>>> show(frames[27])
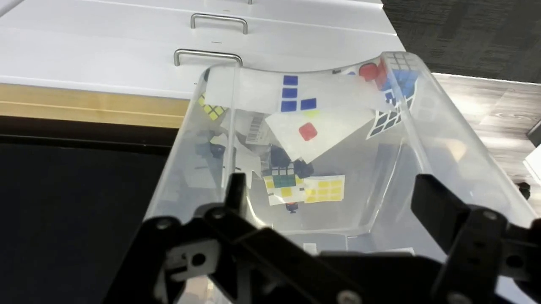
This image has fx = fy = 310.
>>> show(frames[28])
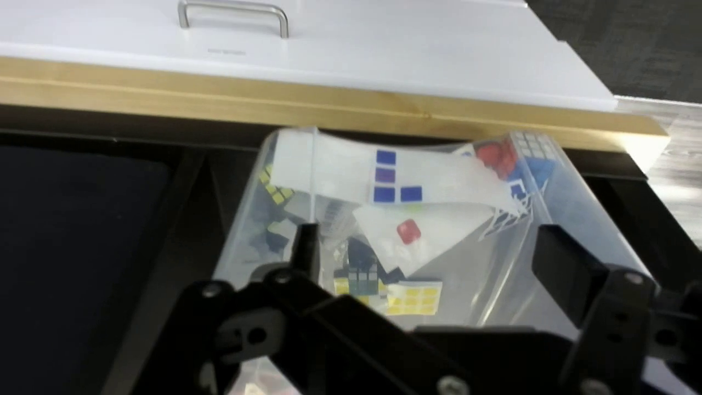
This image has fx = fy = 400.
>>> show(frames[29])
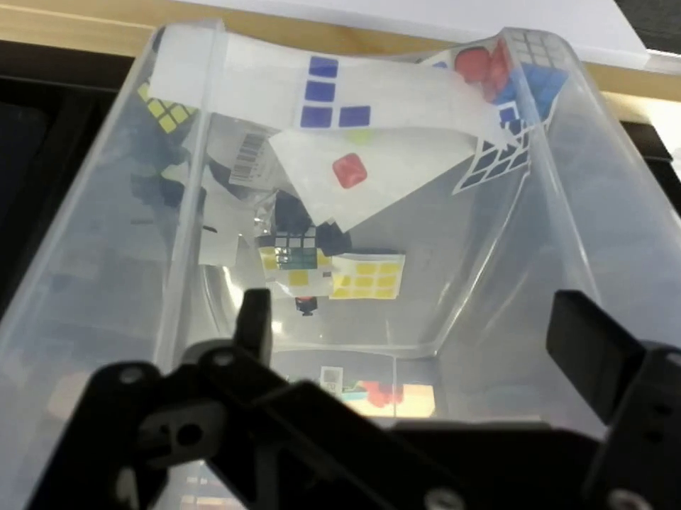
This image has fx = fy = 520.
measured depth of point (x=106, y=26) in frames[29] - 32 cm
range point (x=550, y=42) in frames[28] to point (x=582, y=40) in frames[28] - 88 cm
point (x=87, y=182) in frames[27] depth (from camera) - 39 cm
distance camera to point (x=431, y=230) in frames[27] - 14 cm
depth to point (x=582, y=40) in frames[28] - 120 cm
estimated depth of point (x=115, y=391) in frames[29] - 10 cm
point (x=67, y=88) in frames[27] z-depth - 45 cm
